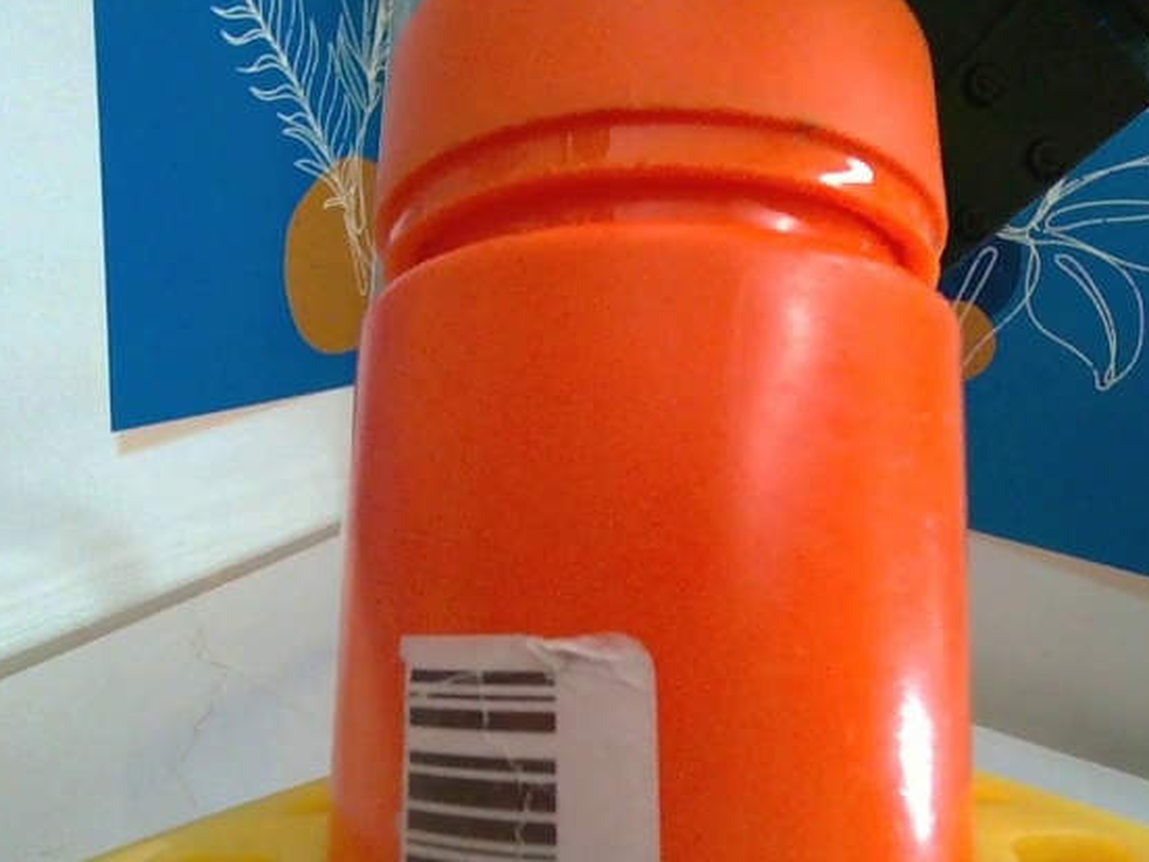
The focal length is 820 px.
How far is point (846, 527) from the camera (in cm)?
5.2
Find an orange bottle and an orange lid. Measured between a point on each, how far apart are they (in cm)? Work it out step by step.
Orange bottle: at (652, 725), depth ≈ 4.9 cm
Orange lid: at (831, 67), depth ≈ 5.5 cm
Difference in the image plane ≈ 4.5 cm
Depth difference = 5.5 − 4.9 = 0.6 cm
Distance = √(difference in the image plane² + depth difference²) = √(4.5² + 0.6²) = 4.5 cm
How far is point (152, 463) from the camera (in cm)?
55.2
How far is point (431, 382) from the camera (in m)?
0.055
